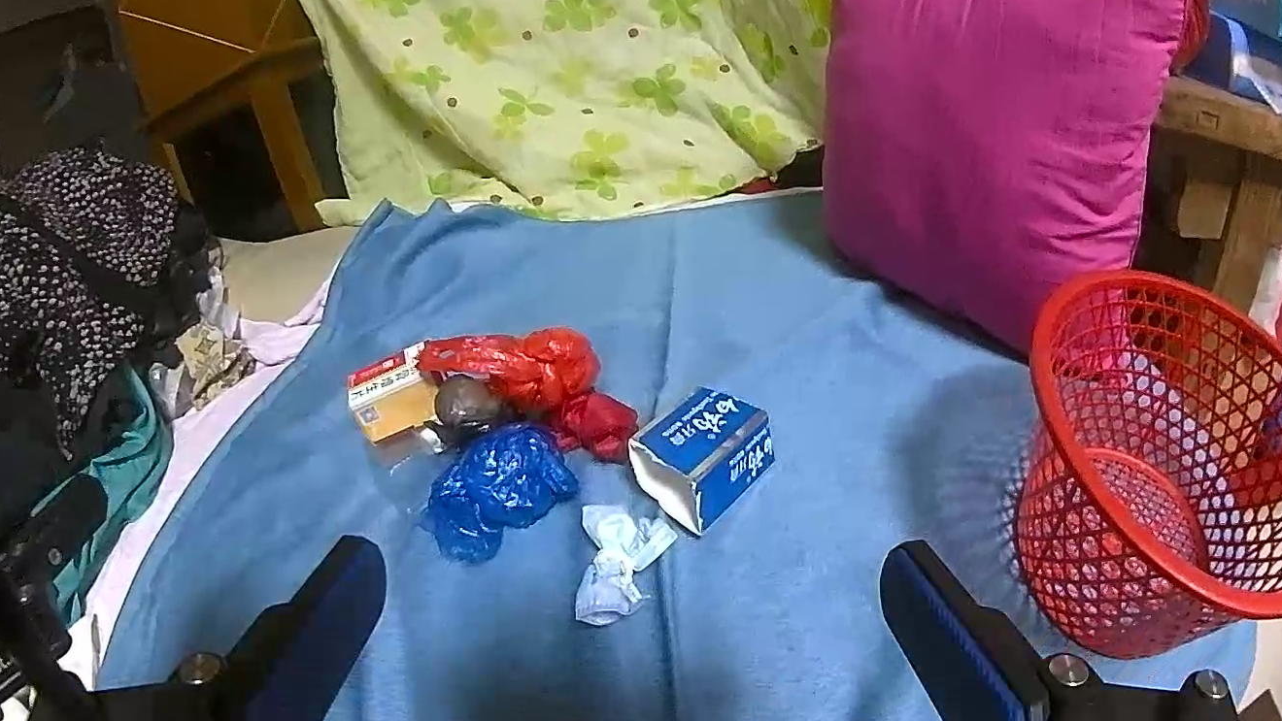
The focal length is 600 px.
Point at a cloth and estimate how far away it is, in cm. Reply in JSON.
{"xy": [717, 701], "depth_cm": 28.2}
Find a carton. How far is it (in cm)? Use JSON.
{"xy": [707, 458], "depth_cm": 35.5}
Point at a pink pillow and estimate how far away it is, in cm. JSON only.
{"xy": [998, 118], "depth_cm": 34.6}
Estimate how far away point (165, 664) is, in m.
0.327
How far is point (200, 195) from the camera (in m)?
1.037
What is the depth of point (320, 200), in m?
1.060
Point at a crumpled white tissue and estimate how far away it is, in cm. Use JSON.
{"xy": [620, 560], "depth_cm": 33.0}
